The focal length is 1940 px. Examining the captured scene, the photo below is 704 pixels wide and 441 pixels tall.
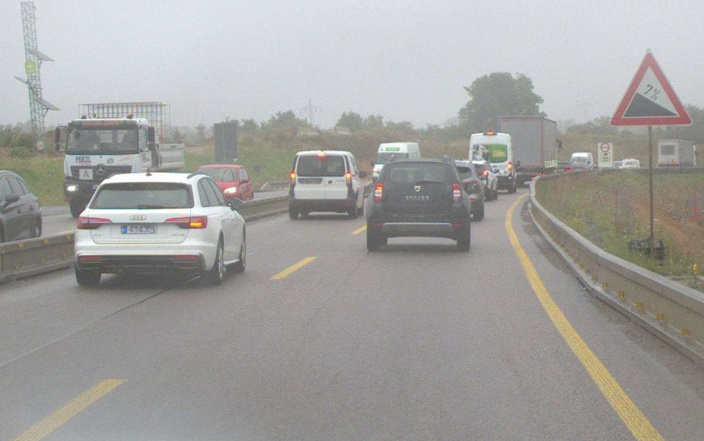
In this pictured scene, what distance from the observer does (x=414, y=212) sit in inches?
1290

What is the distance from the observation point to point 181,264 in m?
22.8

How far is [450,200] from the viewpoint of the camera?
107ft

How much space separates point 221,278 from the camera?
22844 millimetres

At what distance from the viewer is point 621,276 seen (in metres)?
22.1

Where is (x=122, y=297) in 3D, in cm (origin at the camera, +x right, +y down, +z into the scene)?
(-263, 88, 2237)

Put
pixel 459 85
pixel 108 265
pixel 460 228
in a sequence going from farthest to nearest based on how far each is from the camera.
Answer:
pixel 460 228 > pixel 459 85 > pixel 108 265

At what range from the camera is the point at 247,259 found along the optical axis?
75.2 feet

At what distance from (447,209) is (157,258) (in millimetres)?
10508

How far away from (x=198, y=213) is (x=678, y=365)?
31.4ft

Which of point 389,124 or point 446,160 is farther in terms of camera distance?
point 389,124

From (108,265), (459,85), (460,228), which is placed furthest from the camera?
(460,228)

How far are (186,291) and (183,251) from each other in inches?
18.6

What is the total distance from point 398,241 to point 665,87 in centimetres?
774

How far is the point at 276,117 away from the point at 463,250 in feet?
33.7

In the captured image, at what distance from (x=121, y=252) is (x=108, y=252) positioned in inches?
6.1

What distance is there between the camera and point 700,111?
87.7 ft

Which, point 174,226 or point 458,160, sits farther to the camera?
point 458,160

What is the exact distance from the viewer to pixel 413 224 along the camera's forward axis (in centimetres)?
3262

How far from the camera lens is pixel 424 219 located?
3275 cm

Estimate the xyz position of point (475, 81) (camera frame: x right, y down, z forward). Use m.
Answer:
(1.72, -1.92, 27.00)

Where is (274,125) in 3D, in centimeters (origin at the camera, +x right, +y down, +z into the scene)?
(-92, -111, 2293)

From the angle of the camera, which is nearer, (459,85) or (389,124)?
(459,85)
